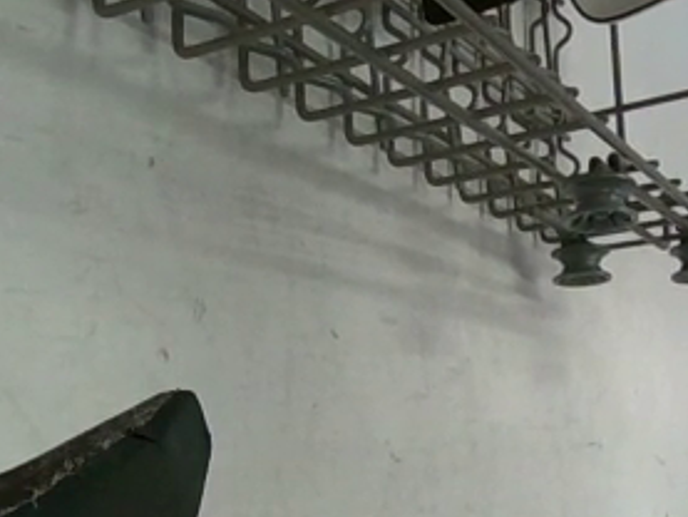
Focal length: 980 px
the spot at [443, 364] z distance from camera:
411 millimetres
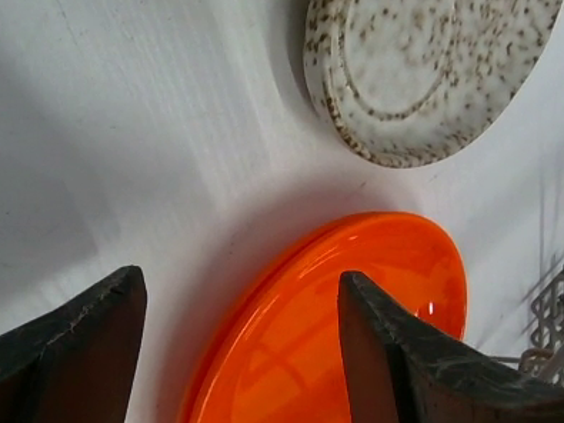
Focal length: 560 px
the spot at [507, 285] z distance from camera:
340 millimetres
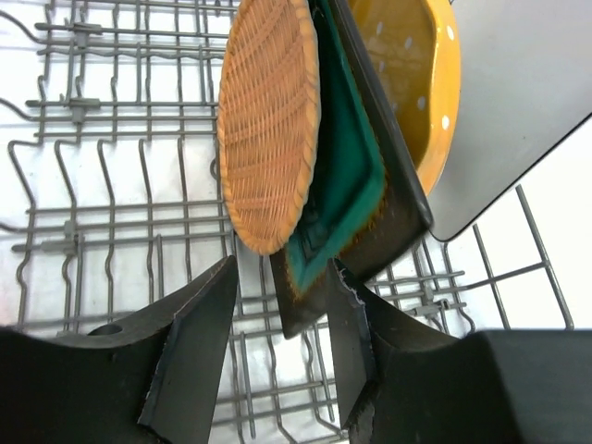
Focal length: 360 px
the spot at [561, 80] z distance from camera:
210 millimetres
